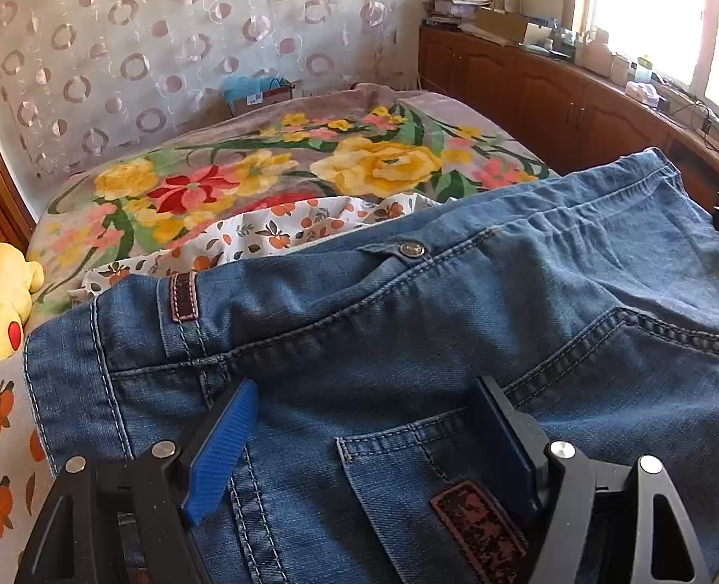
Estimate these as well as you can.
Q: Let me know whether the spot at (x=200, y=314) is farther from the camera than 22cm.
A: no
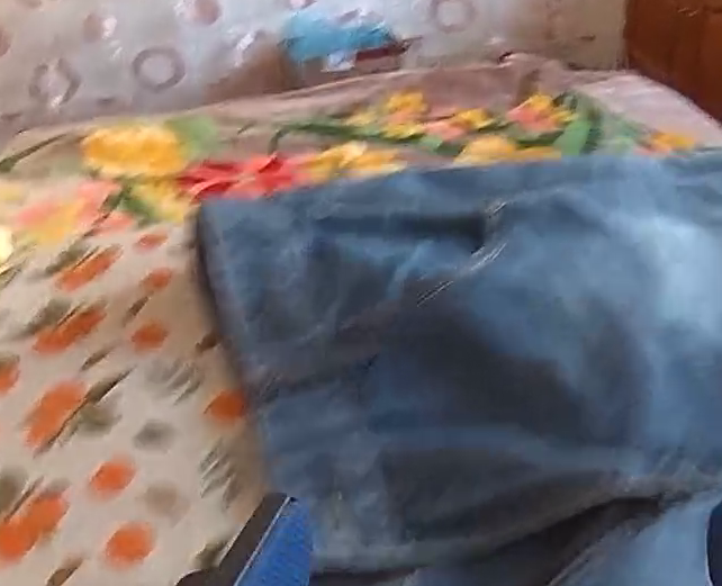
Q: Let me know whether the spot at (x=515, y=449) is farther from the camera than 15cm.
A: yes
